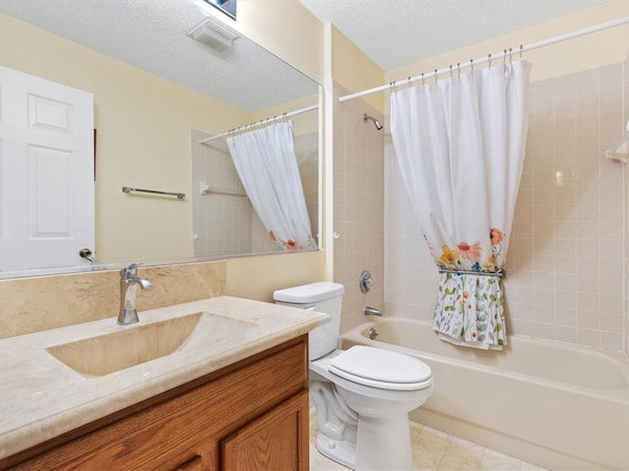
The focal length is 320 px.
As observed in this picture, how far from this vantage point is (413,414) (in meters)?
1.78

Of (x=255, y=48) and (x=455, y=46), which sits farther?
(x=455, y=46)

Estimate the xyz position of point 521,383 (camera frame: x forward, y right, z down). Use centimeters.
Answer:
(146, 96, 68)

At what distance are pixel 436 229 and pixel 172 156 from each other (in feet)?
5.14

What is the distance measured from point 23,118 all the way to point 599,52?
2.73 m

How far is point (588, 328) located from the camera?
1850 mm

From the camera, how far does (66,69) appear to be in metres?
0.94

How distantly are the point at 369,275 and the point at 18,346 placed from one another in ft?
6.32

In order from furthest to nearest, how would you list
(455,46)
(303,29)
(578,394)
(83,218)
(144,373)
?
(455,46)
(303,29)
(578,394)
(83,218)
(144,373)

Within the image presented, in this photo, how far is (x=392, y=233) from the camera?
256 centimetres

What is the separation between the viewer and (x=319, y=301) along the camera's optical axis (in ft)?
5.10

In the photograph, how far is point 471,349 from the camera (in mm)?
2053

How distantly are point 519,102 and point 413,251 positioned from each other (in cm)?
119

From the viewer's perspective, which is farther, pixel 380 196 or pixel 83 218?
pixel 380 196

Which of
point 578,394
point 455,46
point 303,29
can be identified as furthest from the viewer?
point 455,46

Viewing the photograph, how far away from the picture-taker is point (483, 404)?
156 cm

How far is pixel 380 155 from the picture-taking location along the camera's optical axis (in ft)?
8.38

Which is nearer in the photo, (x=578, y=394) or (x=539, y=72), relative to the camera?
(x=578, y=394)

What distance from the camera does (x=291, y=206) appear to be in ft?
5.94

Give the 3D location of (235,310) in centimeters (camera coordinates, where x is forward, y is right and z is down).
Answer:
(106, -26, 25)

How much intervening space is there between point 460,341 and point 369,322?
60cm

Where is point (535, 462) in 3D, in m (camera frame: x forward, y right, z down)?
(1.45, 1.02, 1.05)

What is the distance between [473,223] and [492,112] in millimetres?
620
